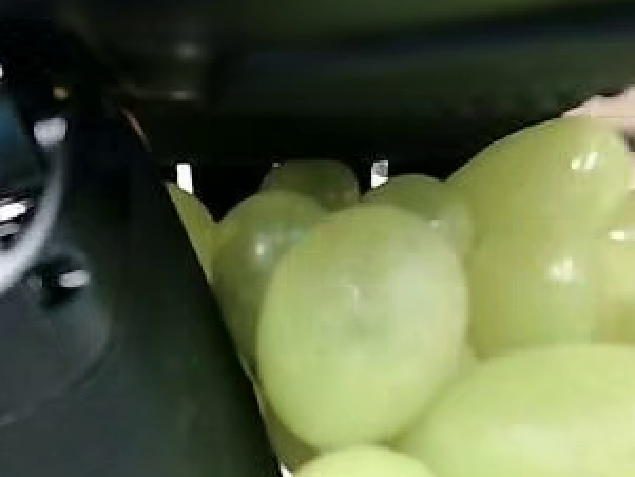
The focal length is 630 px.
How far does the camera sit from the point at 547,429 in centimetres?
6.5

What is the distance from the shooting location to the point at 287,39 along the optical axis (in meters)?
0.055

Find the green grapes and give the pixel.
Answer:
(526, 425)

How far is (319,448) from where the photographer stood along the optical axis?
0.235 feet

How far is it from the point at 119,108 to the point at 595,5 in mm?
41

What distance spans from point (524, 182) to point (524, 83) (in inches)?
0.89

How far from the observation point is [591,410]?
0.064m

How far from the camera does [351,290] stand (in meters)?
0.066

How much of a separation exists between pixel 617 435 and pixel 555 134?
39mm

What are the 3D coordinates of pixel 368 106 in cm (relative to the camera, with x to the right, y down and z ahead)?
(0.5, -1.3, 7.0)

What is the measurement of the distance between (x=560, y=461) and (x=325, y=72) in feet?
0.147

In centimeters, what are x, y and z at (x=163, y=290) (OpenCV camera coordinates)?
(-1.6, 0.5, 6.3)

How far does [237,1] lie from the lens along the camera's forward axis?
0.051m

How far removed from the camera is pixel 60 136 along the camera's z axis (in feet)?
0.180

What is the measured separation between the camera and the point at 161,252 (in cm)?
6.3
